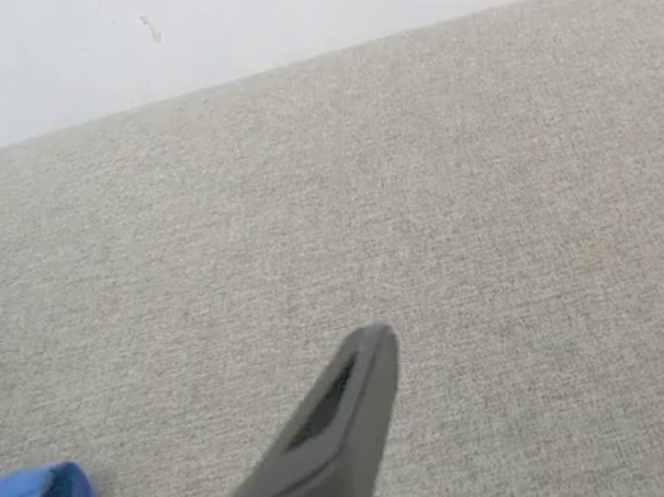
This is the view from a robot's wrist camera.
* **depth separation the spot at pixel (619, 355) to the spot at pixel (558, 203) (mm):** 52
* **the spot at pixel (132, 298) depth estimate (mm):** 278
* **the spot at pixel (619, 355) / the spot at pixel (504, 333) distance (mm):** 33
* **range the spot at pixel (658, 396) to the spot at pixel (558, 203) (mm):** 83
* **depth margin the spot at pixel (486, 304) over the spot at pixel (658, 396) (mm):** 43
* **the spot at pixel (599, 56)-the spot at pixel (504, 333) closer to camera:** spot at pixel (504, 333)
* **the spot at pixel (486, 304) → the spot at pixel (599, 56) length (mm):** 151
